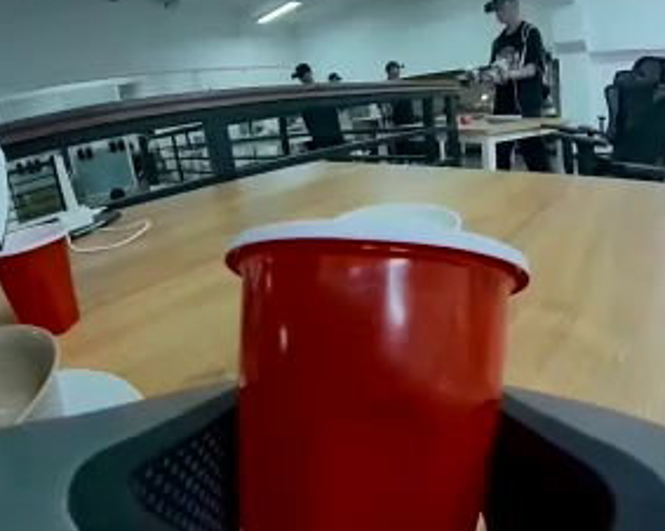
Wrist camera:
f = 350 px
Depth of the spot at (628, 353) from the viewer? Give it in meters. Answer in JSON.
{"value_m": 0.154}
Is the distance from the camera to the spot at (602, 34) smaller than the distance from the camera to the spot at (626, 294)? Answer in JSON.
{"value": false}
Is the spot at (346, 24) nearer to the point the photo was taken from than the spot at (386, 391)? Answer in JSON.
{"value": false}
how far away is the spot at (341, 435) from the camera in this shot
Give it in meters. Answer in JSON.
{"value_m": 0.071}
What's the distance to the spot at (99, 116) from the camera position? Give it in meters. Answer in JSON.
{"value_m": 0.691}
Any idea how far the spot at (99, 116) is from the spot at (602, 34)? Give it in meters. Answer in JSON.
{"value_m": 5.477}
